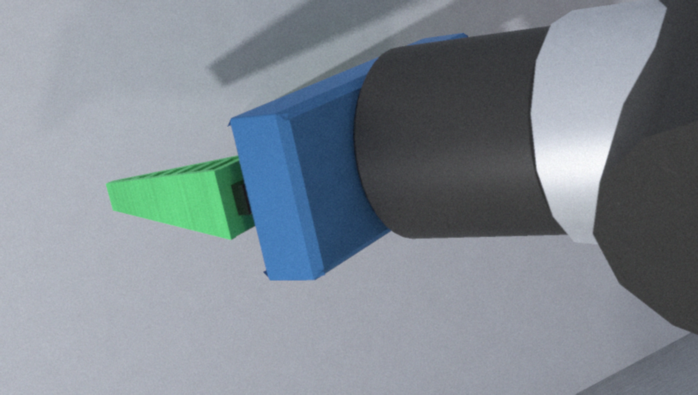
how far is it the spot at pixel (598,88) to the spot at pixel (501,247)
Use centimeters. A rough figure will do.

About 31 cm, straight-line.

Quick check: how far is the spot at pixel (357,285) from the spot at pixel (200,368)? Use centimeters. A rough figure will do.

Just about 9 cm.

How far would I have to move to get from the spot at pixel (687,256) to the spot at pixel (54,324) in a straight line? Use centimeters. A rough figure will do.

Just about 34 cm.

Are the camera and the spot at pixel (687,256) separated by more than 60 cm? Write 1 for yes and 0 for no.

0

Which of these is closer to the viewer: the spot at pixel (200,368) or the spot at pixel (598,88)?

It looks like the spot at pixel (598,88) is nearer.

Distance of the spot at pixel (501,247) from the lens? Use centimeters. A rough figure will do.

Estimated at 66 cm.

